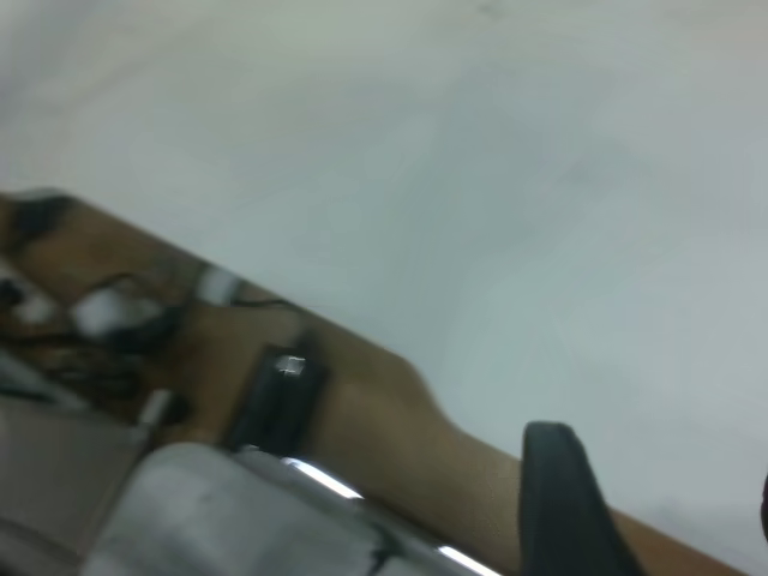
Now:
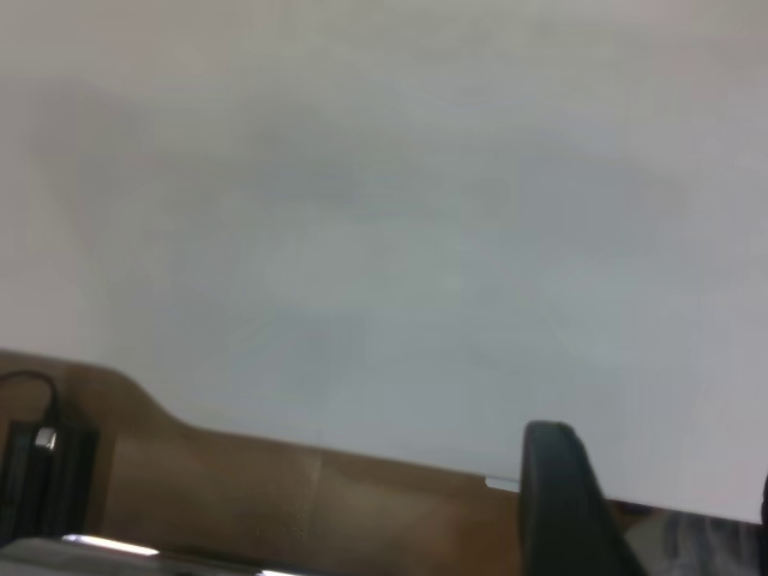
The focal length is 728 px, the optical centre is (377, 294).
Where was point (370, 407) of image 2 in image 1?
[636, 475]
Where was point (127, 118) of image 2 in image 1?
[470, 145]
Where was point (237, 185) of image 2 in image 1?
[554, 228]
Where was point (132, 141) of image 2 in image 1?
[469, 167]
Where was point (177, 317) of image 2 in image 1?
[472, 337]
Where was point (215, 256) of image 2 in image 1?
[519, 290]
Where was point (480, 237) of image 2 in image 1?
out of view
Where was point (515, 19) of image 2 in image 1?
out of view
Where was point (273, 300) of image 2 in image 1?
[563, 345]
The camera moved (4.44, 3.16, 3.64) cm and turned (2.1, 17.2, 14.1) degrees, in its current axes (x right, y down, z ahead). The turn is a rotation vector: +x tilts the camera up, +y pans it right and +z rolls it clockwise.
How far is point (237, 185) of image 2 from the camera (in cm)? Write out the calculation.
Match in image 1: (554, 228)
Lens distortion: small
Without the rotation = (554, 228) rotated by (-2.1, -17.2, -14.1) degrees = (316, 242)
Shift in x = 316 - 237 = 79 px
Pixels from centre = 316 - 377 = -61 px
Depth = (focal length · move right - pixels from centre · move ahead) / shift = (728 · 4.44 - (-61) · 3.64) / 79 = (3232.32 - (-222.04)) / 79 = 3454.36 / 79 = 43.7 cm
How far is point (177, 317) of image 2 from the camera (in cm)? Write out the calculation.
Match in image 1: (472, 337)
Lens distortion: small
Without the rotation = (472, 337) rotated by (-2.1, -17.2, -14.1) degrees = (265, 366)
Shift in x = 265 - 177 = 88 px
Pixels from centre = 265 - 377 = -112 px
Depth = (focal length · move right - pixels from centre · move ahead) / shift = (728 · 4.44 - (-112) · 3.64) / 88 = (3232.32 - (-407.68)) / 88 = 3640 / 88 = 41.4 cm
